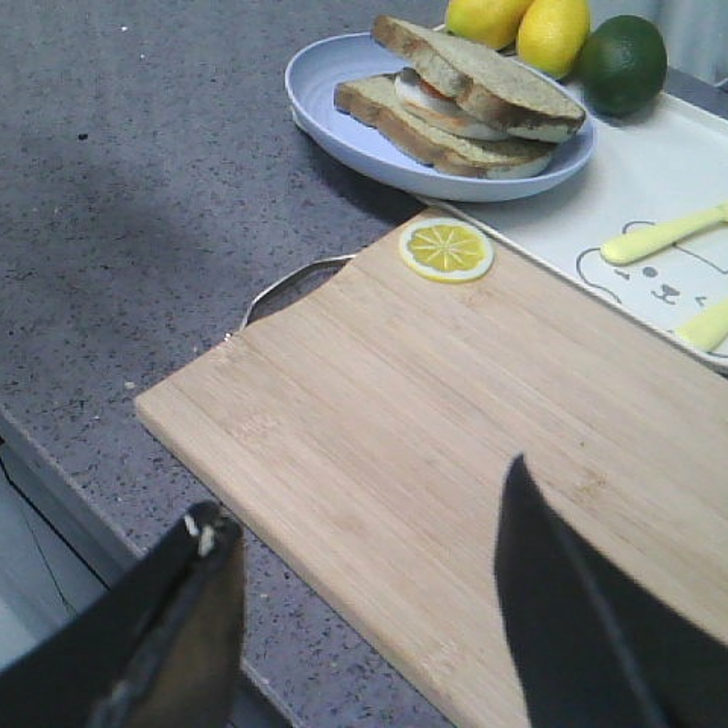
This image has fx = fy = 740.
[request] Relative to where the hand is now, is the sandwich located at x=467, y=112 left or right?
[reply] Right.
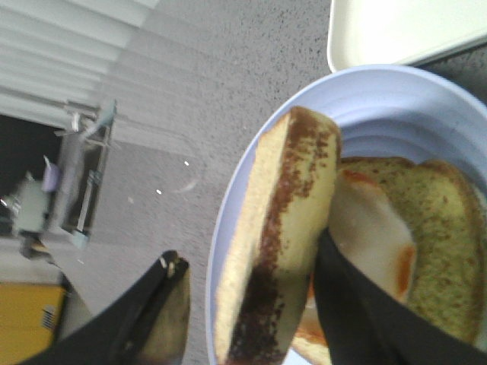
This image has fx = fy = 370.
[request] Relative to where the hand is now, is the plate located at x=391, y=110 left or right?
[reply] Right.
